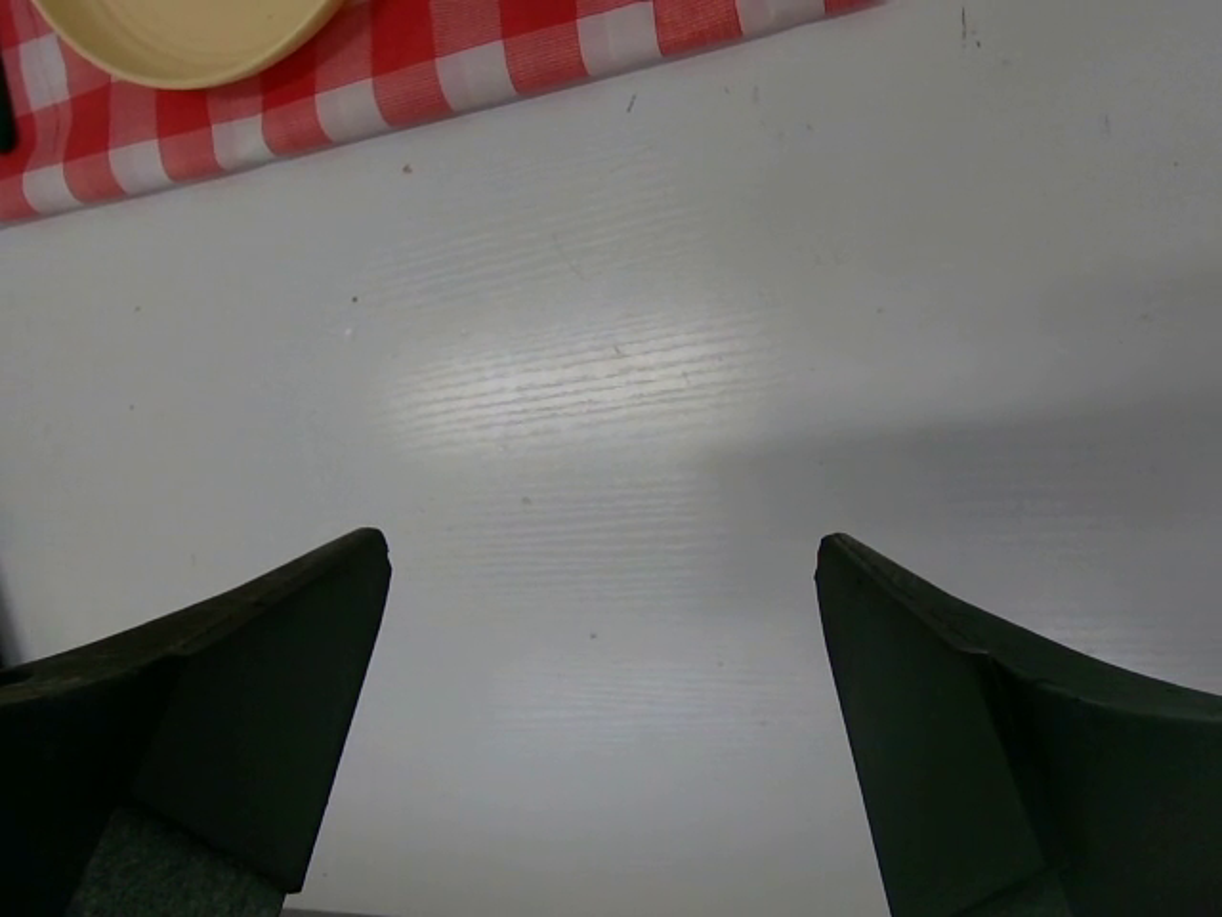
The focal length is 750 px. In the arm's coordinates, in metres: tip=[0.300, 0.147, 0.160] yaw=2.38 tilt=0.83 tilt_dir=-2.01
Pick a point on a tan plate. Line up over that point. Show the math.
Tan plate: pixel (155, 42)
Where the gripper would land: (736, 469)
Offset right in the image ≈ -0.246 m
Offset up in the image ≈ 0.176 m
Image right, in the arm's axes = (cos(yaw), sin(yaw)) = (cos(2.38), sin(2.38)) = (-0.724, 0.690)
Image up, in the arm's axes = (-sin(yaw), cos(yaw)) = (-0.690, -0.724)
Move = offset right × image right + offset up × image up = -0.246 × (-0.724, 0.690) + 0.176 × (-0.690, -0.724) = (0.057, -0.297) m
Target = tip + move = (0.300, 0.147) + (0.057, -0.297) = (0.357, -0.150) m
Length of the move = √(0.057² + (-0.297)²) = 0.302 m
Lined up already (within 0.02 m)? 0.302 ≥ 0.02, so no
